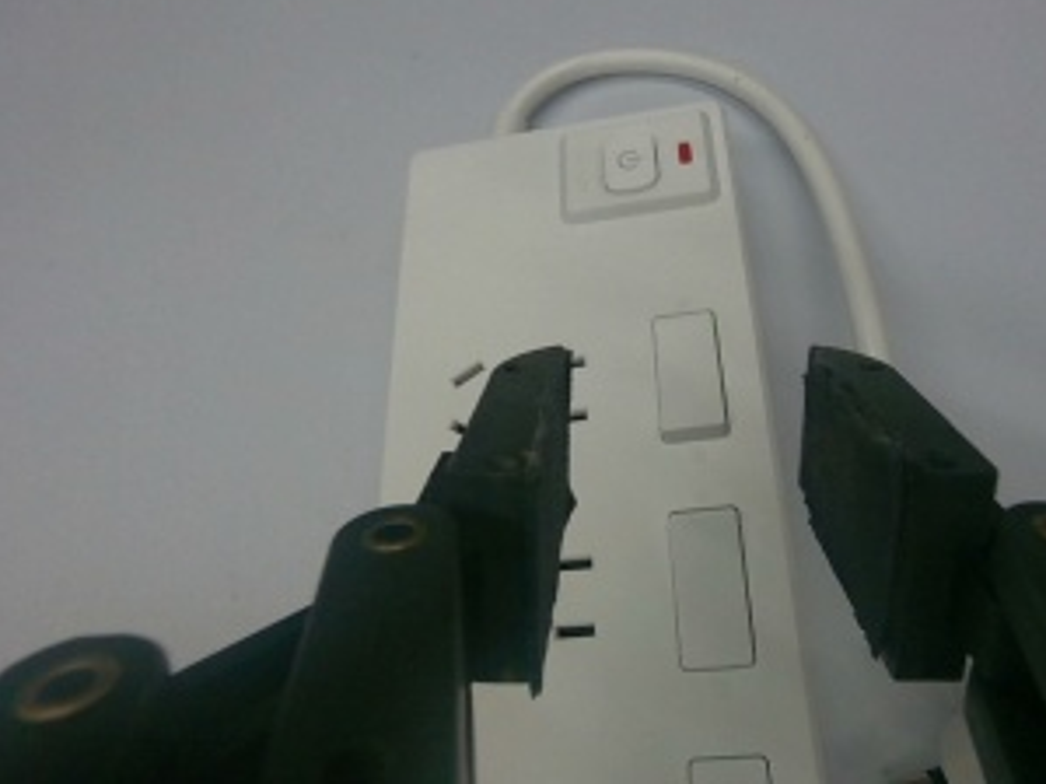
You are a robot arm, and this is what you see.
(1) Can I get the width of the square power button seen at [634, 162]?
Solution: 3.7 cm
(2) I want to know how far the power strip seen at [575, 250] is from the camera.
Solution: 18.4 cm
